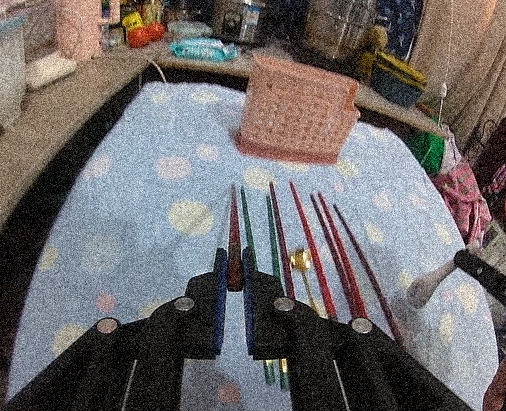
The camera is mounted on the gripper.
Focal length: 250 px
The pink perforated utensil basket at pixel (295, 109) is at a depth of 0.343 m.
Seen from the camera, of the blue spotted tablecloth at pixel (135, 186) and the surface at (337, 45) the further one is the surface at (337, 45).
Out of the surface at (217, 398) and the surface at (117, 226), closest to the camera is the surface at (217, 398).
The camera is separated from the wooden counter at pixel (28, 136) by 0.252 m.
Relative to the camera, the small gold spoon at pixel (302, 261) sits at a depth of 0.273 m.
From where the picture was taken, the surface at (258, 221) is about 0.309 m away.
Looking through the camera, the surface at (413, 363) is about 0.046 m away.
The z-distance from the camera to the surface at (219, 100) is 0.496 m.
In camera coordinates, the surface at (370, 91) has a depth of 0.798 m.
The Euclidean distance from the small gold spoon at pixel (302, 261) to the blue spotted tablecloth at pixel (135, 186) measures 0.223 m.
